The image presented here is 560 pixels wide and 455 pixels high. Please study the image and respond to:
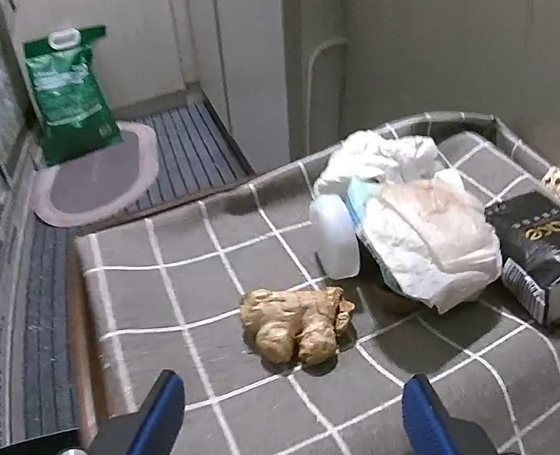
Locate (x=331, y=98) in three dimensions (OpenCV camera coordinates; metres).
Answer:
(0.074, -0.190, 0.592)

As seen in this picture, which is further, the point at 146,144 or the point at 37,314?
the point at 146,144

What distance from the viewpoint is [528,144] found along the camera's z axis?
0.923 ft

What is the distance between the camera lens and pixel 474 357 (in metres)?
0.146

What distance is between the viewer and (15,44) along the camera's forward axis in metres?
1.045

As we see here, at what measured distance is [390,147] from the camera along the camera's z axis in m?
0.232

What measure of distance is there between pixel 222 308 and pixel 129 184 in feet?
3.235

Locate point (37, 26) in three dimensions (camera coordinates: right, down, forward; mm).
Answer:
(-759, -653, 1050)

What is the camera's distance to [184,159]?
1.158 meters

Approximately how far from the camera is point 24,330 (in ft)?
2.381

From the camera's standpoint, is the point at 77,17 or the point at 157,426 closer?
the point at 157,426

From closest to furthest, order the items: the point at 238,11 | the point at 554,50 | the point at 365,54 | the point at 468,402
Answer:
the point at 468,402
the point at 554,50
the point at 365,54
the point at 238,11

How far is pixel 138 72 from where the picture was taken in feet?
4.265

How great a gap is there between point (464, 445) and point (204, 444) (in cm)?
9.2

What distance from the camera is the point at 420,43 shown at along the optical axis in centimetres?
37.6

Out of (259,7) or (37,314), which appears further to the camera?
(37,314)

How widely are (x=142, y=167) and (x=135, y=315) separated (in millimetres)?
1044

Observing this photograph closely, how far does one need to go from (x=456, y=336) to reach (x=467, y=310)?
1.9cm

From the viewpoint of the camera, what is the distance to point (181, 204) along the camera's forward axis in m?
0.240

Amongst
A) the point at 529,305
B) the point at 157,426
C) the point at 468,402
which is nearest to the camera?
the point at 157,426

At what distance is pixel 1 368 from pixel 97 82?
99.8 centimetres

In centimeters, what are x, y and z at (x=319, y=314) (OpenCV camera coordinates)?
(1.6, 3.5, 16.7)

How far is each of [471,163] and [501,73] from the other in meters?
0.099
